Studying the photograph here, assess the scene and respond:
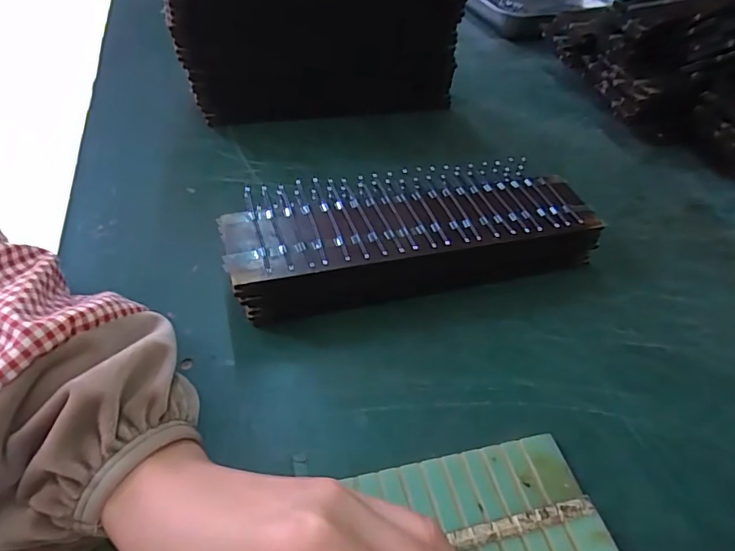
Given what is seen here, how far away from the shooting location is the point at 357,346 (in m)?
0.321

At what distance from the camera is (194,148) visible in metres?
0.455

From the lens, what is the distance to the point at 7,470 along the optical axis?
7.73 inches

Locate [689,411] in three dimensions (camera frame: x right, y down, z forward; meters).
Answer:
(0.203, 0.086, 0.306)

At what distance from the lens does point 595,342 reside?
339mm

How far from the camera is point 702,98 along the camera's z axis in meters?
0.483

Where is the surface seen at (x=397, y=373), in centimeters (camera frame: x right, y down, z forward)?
(1.9, 6.2, 30.8)

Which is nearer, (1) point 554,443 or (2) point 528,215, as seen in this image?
(1) point 554,443

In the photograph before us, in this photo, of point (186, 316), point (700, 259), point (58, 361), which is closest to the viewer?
point (58, 361)

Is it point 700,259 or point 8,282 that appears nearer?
point 8,282

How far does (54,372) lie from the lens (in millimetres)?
212

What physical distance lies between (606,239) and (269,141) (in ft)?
1.057

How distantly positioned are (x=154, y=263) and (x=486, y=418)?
0.249 meters

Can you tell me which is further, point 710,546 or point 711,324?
point 711,324

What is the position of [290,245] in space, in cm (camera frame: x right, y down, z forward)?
(-5.0, -1.9, 31.1)

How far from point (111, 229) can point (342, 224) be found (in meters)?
0.184

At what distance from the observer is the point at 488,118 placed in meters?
0.561

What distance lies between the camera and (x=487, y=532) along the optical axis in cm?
23.8

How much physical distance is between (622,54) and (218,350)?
1.700 feet

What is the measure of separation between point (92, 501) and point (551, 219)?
1.059 feet

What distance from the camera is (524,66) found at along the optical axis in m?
0.661

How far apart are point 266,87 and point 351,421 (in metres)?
0.465

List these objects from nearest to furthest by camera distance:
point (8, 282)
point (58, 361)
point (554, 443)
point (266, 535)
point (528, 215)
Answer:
point (266, 535)
point (58, 361)
point (8, 282)
point (554, 443)
point (528, 215)
